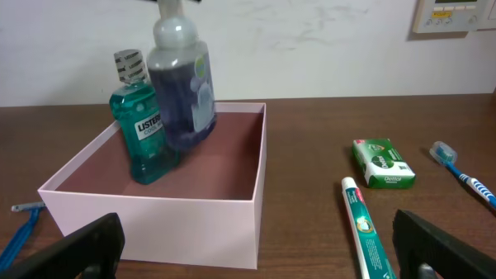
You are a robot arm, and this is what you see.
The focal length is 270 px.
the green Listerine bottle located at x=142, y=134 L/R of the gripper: Left.
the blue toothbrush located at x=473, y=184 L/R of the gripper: Right.
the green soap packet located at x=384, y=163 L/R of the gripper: Right.
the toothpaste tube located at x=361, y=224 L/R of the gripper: Right.
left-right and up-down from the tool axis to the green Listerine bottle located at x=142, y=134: 0.14 metres left and 0.07 metres down.
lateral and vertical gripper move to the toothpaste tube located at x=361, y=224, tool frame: 0.12 metres right and 0.14 metres down.
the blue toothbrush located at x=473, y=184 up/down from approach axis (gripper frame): 0.13 metres down.
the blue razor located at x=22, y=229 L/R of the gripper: Left.
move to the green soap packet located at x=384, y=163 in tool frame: 0.18 metres right, 0.12 metres down and 0.23 metres forward.
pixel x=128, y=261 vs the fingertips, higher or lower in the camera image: Lower.
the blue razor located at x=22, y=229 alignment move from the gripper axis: 0.27 metres left and 0.16 metres down.
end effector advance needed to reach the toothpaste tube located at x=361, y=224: 0.14 metres.
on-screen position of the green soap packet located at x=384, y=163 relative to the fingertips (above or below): Above.
